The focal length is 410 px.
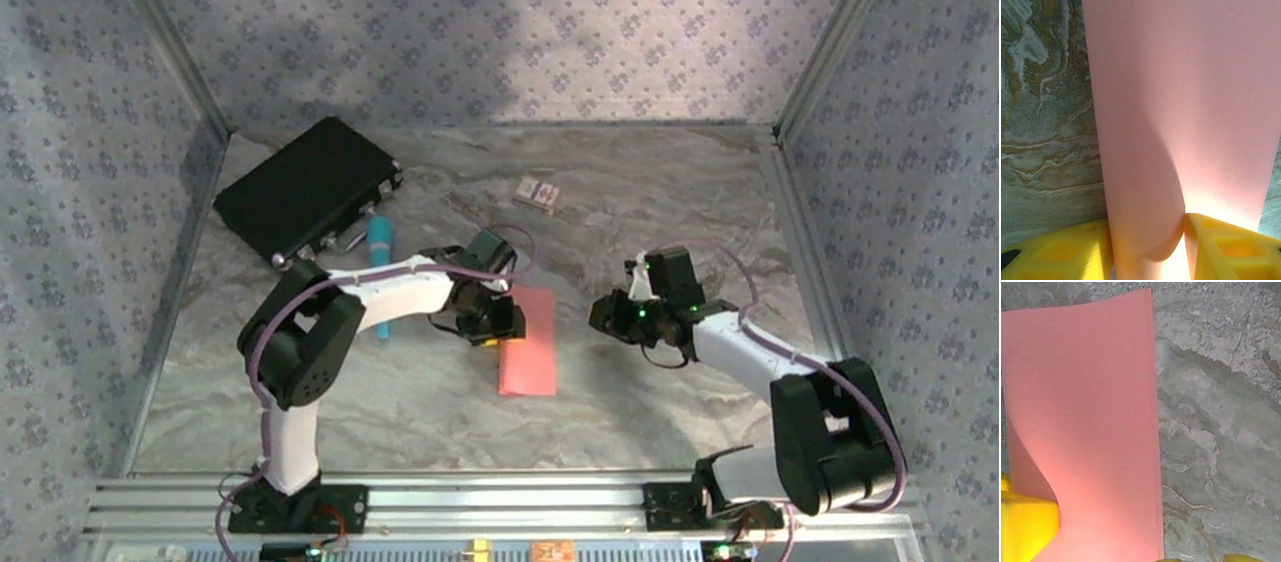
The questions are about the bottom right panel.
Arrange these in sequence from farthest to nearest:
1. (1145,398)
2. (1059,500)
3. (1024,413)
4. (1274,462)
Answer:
(1024,413) > (1059,500) > (1145,398) > (1274,462)

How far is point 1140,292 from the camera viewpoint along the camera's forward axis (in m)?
0.170

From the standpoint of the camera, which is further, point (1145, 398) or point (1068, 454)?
point (1068, 454)

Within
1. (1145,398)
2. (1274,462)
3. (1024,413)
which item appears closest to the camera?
(1274,462)

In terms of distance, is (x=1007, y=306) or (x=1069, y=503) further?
(x=1007, y=306)

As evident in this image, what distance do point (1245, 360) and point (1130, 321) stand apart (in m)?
0.060

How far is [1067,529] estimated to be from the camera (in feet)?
0.716

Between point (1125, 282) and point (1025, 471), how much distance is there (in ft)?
0.398

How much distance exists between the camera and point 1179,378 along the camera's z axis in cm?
15.8

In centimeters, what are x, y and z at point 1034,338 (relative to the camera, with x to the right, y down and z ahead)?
(-5.6, -4.5, 22.9)

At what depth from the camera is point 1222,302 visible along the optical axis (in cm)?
14.1

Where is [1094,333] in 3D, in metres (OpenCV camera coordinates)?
(-0.021, -0.041, 0.193)

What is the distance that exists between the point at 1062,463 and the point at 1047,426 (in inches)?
0.88

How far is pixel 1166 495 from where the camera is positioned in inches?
6.60

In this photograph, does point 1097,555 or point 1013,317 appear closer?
point 1097,555

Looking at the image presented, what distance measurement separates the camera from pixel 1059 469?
0.219m

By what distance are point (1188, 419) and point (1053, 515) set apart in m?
0.091

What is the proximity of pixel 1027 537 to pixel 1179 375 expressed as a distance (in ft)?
0.325

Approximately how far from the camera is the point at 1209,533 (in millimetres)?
153

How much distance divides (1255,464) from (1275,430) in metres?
0.014

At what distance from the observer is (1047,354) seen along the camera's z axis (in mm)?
222

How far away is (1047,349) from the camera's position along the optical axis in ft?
0.727

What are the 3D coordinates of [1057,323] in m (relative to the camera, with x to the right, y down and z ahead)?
(-0.041, -0.050, 0.213)
